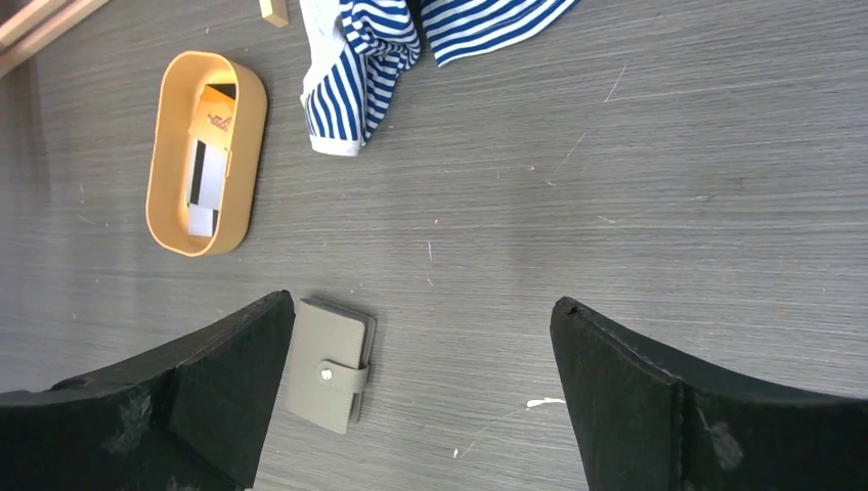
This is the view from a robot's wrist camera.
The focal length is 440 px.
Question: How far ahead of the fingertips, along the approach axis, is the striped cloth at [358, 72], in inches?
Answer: 8.8 in

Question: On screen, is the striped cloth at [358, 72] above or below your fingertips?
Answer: above

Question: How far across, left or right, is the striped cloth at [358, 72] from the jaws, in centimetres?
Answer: left 4.7 cm

